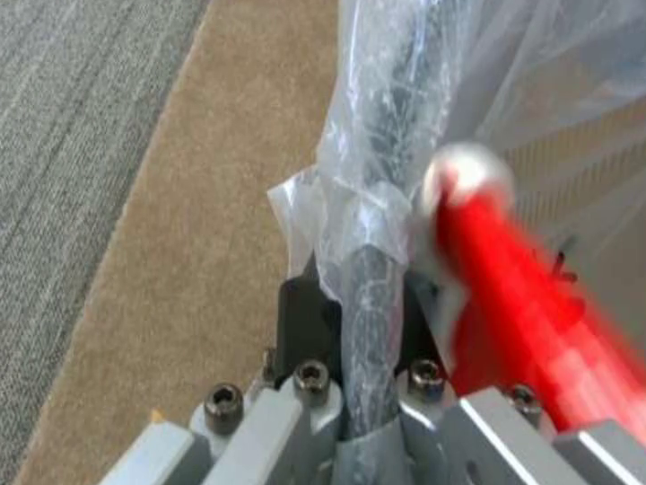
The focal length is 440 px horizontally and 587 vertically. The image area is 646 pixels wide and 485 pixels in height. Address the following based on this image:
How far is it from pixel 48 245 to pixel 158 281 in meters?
0.125

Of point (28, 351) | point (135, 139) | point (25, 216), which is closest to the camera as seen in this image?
point (28, 351)

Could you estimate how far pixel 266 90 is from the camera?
2.063 feet

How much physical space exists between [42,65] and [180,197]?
0.242m

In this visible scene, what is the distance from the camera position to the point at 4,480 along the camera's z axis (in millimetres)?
365

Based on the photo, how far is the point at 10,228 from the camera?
18.10 inches

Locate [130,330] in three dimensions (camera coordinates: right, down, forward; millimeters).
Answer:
(-201, 69, 443)

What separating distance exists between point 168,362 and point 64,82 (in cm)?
33.0

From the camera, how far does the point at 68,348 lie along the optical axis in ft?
1.386

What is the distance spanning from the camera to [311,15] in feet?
2.369

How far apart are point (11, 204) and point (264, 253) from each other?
0.287 m

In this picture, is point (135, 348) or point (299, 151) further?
point (299, 151)

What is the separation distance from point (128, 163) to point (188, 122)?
0.088 meters

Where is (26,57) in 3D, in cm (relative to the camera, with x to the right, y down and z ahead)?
(-39.0, -18.2, 55.9)

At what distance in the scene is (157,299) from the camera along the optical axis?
463mm

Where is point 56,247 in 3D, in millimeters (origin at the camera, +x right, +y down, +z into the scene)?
(-293, 4, 465)

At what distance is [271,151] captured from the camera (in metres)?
0.582

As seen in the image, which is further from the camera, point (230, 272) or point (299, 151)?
point (299, 151)

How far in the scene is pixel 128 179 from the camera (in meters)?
0.522

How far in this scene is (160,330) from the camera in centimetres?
45.0

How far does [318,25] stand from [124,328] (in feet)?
1.538

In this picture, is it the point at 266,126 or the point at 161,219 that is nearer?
the point at 161,219

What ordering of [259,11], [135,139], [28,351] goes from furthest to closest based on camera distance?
[259,11] → [135,139] → [28,351]
